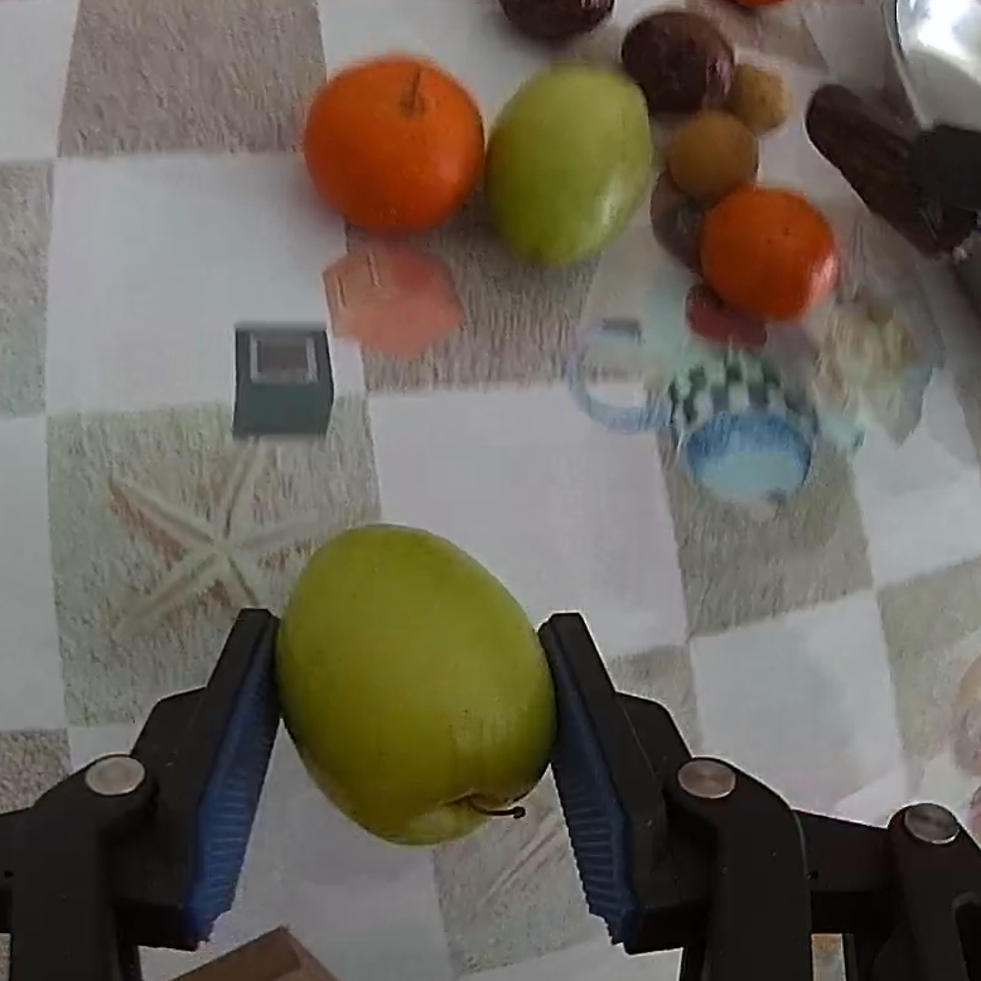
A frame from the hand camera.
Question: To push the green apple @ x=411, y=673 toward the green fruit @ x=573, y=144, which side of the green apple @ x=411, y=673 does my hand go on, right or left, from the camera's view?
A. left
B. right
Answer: A

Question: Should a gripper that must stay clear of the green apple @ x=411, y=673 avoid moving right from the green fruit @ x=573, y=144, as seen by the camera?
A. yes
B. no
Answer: B

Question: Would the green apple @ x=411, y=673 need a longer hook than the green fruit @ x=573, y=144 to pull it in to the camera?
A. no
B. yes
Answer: A

